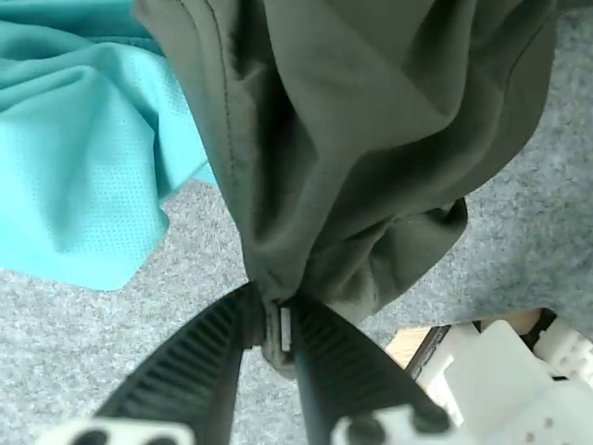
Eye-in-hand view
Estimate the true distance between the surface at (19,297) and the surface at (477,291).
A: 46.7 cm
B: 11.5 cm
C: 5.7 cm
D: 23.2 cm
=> D
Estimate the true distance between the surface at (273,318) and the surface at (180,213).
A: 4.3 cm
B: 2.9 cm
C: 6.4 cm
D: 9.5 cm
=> D
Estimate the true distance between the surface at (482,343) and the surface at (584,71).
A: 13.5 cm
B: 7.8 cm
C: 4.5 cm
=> A
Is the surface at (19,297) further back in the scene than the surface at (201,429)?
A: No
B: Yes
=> B
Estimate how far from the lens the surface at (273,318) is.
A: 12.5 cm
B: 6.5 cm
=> A
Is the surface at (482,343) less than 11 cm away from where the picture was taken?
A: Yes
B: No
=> B
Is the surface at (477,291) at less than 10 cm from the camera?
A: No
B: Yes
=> A
